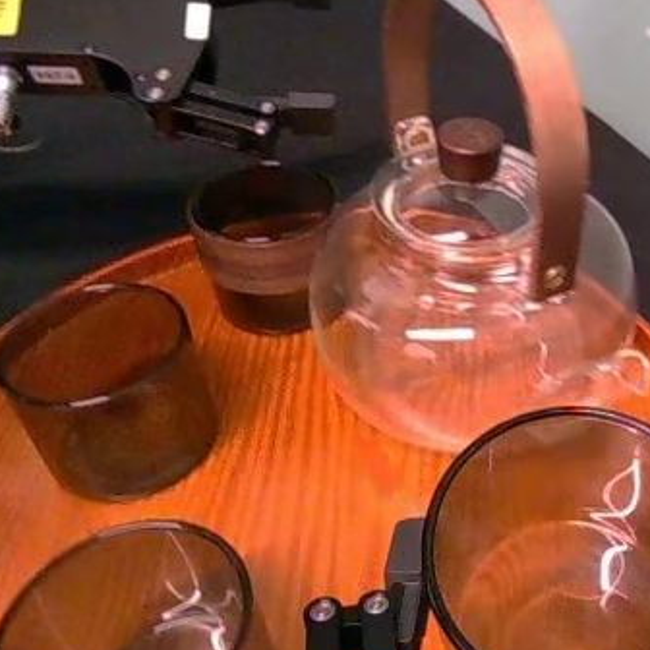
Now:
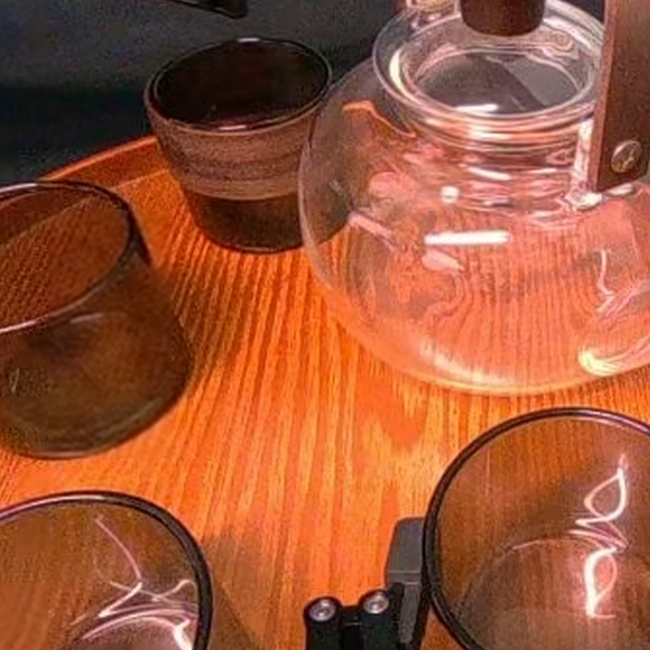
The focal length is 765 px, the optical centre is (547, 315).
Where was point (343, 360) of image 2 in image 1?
[340, 424]
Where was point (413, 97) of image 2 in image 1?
[400, 227]
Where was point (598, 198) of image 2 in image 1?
[537, 305]
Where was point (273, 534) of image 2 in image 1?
[285, 562]
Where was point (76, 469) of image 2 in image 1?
[128, 509]
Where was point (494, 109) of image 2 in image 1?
[461, 237]
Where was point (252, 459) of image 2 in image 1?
[268, 502]
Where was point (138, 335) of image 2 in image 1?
[183, 404]
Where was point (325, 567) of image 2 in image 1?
[326, 586]
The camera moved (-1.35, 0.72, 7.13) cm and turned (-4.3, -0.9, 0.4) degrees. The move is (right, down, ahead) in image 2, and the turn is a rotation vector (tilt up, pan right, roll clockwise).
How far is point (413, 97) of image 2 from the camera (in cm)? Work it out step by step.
Match in image 1: (400, 227)
Lens distortion: small
With the camera's turn undone = (400, 227) rotated by (4.3, 0.9, -0.4) degrees = (410, 170)
Shift in y = 170 - 97 = 73 px
Pixels from centre = 170 - 315 = -145 px
Depth = (focal length · move down - pixels from centre · move ahead) / shift = (765 · 0.72 - (-145) · 7.13) / 73 = (550.8 - (-1033.85)) / 73 = 1584.65 / 73 = 21.7 cm
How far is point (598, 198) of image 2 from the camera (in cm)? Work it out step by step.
Match in image 1: (537, 305)
Lens distortion: small
With the camera's turn undone = (537, 305) rotated by (4.3, 0.9, -0.4) degrees = (549, 247)
Shift in x = 549 - 598 = -49 px
Pixels from centre = 549 - 547 = 2 px
Depth = (focal length · move right - pixels from centre · move ahead) / shift = (765 · (-1.35) - 2 · 7.13) / (-49) = (-1032.75 - 14.26) / (-49) = -1047.01 / (-49) = 21.4 cm
